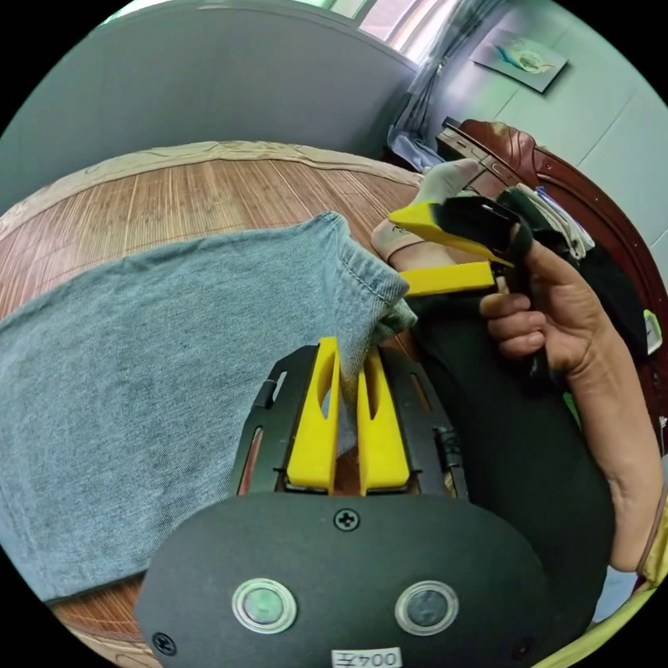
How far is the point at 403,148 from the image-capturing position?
1.011 m

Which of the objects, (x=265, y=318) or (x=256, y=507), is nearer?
(x=256, y=507)

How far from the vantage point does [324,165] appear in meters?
0.510

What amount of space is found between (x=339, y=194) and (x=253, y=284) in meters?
0.345

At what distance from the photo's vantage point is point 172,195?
0.904 ft

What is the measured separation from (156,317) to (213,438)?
5.02 inches

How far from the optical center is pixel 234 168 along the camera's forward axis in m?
0.366

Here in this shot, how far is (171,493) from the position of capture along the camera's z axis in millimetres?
118

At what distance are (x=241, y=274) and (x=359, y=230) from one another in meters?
0.253

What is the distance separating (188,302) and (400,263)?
0.959 ft

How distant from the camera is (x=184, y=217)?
0.858ft

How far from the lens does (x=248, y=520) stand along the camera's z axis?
43mm

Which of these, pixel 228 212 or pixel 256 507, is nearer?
pixel 256 507

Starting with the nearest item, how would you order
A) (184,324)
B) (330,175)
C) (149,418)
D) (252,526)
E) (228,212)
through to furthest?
(252,526), (149,418), (184,324), (228,212), (330,175)

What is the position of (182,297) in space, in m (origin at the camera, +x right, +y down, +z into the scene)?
(-0.156, -0.038, 0.201)

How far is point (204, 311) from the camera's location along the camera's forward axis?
0.669 feet

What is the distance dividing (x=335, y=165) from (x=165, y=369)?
64.2cm

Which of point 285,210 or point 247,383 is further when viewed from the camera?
point 285,210

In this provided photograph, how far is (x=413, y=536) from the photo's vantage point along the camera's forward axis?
0.128 ft

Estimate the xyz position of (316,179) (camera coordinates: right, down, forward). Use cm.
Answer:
(-4.3, -35.6, 45.1)

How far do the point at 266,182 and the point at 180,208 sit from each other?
0.178 metres

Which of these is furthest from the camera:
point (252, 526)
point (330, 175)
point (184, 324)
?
point (330, 175)

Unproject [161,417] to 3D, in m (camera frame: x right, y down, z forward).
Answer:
(-0.142, 0.066, 0.145)
